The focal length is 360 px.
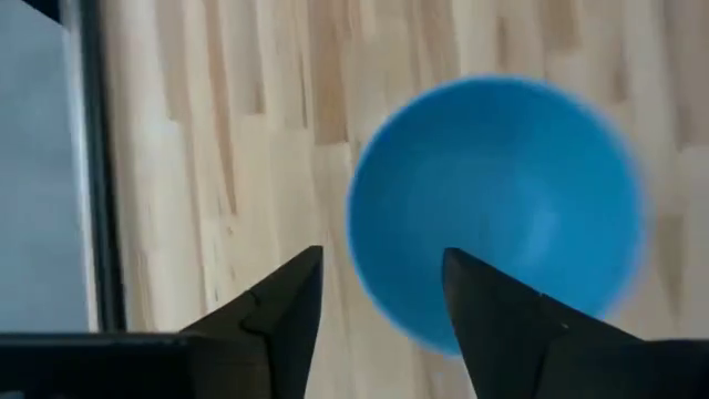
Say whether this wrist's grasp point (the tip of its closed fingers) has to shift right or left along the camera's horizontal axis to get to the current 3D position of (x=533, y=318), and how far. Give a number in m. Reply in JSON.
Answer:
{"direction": "right", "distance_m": 0.022}

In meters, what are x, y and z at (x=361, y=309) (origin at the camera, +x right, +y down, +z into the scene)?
(0.005, 0.118, 0.396)

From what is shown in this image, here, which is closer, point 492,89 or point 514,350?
point 514,350

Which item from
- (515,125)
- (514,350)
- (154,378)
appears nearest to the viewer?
(154,378)

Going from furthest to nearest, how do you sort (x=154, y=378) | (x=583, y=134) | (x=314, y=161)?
1. (x=314, y=161)
2. (x=583, y=134)
3. (x=154, y=378)

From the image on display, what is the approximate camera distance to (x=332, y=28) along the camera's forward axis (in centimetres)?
40.8

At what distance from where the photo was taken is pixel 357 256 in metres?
0.207

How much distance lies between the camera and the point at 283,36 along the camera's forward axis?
0.411 metres

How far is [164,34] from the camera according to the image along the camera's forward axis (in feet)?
1.370

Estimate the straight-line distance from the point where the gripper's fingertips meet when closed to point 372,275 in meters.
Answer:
0.104

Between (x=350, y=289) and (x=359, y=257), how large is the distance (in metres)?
0.201

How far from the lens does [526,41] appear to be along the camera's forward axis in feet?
1.299

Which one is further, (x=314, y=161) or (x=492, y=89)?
(x=314, y=161)

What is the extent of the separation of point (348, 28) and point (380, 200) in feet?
0.884

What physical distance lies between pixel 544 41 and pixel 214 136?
0.387 m

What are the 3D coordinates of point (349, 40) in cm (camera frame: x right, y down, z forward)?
(-0.8, -18.4, 40.7)

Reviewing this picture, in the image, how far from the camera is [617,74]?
39.0 centimetres

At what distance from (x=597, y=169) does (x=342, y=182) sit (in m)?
0.255

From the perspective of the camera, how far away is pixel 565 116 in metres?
0.191

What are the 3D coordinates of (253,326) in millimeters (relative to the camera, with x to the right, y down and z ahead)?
(-18, 21, 62)

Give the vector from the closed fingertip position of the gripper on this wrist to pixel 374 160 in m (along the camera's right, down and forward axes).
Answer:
(0.000, -0.044, 0.100)

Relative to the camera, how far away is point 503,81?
0.618 feet

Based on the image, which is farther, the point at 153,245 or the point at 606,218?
the point at 153,245

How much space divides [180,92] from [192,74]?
25mm

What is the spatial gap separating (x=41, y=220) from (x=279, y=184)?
1.242 m

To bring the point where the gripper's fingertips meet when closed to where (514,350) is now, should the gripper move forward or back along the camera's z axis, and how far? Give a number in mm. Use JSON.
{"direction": "back", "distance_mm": 42}

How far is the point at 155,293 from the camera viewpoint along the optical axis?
408mm
